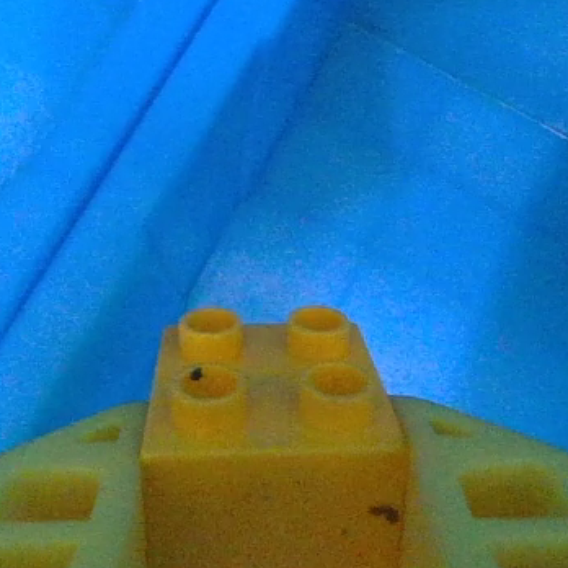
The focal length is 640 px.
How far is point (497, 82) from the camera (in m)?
0.212
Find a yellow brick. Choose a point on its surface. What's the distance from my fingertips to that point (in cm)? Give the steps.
Where the fingertips would meet: pixel (274, 434), depth: about 9.3 cm
Yellow brick: pixel (275, 451), depth: about 7.2 cm
Ahead = object depth - fingertip depth = 7.2 - 9.3 = -2.1 cm
Right of the fingertips: about 0.0 cm
Down from the fingertips: about -0.6 cm
Distance = sqrt(ahead^2 + right^2 + down^2) = sqrt((-2.1)^2 + 0.0^2 + (-0.6)^2) = 2.2 cm
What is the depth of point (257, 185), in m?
0.206
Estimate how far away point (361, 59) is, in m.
0.218
